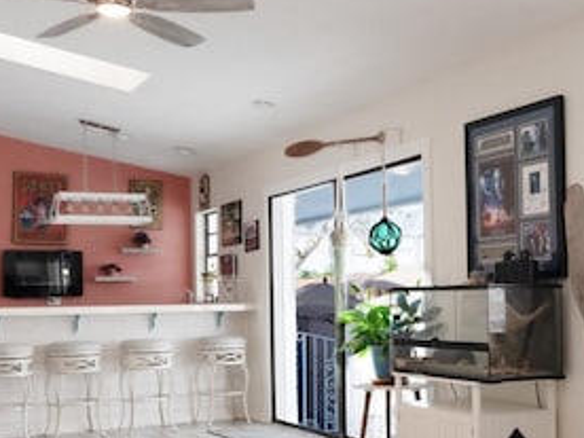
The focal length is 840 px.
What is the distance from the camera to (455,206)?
4975mm

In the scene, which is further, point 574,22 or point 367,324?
point 367,324

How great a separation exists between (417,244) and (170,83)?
2.28m

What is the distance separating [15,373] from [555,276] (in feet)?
13.7

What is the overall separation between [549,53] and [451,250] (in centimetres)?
127

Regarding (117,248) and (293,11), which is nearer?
(293,11)

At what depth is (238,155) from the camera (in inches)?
318

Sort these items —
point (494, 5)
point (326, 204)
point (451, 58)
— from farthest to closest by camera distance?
point (326, 204) → point (451, 58) → point (494, 5)

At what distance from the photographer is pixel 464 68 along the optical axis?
16.3 ft

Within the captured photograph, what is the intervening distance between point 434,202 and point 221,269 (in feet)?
12.2

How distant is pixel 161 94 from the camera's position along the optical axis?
645cm

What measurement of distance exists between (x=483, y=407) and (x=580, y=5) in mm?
2042

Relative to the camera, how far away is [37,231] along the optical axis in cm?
885

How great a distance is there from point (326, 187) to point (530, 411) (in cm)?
322

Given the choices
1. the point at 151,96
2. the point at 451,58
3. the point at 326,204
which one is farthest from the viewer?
the point at 326,204

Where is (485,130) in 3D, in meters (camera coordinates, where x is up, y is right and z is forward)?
(0.50, 1.09, 4.73)

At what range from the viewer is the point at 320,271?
7.51 meters

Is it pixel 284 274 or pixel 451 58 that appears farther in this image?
pixel 284 274

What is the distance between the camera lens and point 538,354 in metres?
4.15

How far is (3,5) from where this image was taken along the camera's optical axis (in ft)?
16.4

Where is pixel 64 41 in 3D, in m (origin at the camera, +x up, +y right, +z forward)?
(1.13, -1.45, 5.56)

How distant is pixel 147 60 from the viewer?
571cm

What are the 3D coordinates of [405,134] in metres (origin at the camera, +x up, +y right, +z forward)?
(0.55, 0.74, 5.52)
